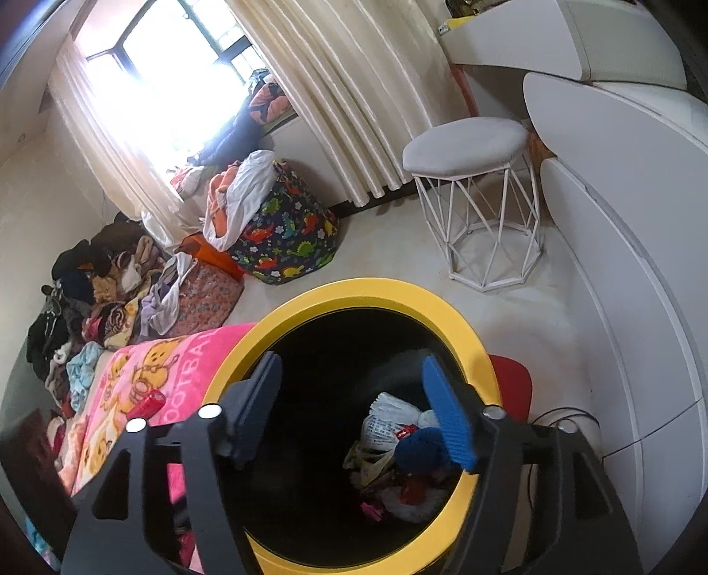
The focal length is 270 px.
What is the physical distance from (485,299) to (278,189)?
889mm

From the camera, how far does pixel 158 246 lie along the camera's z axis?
5.074ft

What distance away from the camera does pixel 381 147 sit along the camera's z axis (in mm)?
1061

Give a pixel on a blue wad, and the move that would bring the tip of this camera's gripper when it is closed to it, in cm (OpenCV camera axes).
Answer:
[418,451], offset (7.3, 14.3, 12.9)

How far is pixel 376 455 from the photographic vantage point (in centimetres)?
32.5

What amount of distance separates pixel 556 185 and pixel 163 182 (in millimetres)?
1914

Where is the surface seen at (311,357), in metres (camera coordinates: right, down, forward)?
(-0.046, 0.074, 0.291)

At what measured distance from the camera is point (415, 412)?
32.2 cm

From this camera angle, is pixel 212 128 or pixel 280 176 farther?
pixel 212 128

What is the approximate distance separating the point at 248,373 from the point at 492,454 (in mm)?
263

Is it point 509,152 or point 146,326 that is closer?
point 509,152

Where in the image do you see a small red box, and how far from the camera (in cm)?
(148, 404), 30.7 cm

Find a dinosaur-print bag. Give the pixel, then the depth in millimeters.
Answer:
(287, 238), 1132 millimeters

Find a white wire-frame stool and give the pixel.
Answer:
(478,194)

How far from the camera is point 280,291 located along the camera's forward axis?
132.9cm

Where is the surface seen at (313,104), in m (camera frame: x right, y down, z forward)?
(-0.159, -0.754, 0.907)

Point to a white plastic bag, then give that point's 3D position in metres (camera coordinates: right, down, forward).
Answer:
(385, 426), at (0.044, 0.187, 0.337)

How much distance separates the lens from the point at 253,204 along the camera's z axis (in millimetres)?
999

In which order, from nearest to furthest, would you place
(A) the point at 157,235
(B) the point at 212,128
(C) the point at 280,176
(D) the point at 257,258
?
(C) the point at 280,176, (D) the point at 257,258, (B) the point at 212,128, (A) the point at 157,235

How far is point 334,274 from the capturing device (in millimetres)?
1205

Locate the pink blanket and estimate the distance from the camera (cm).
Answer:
[185, 367], 35.2 cm

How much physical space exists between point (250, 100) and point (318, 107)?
518 millimetres

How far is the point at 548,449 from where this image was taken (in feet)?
0.180
